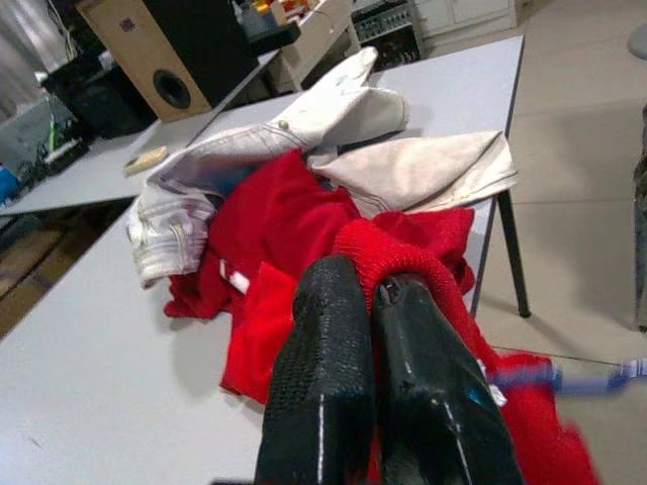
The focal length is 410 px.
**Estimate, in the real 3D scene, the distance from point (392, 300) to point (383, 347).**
0.4 inches

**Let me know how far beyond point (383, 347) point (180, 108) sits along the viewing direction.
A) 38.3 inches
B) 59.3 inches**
A)

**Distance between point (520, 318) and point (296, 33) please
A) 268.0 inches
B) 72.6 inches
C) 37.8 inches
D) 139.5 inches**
C)

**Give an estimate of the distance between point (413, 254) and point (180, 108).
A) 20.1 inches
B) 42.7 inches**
B)

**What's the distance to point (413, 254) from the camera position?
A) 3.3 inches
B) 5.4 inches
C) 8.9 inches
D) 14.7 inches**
A)

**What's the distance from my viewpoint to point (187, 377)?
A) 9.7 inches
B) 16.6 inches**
B)

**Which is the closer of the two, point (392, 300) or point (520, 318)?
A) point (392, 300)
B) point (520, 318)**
A)

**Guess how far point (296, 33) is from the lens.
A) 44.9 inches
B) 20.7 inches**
A)

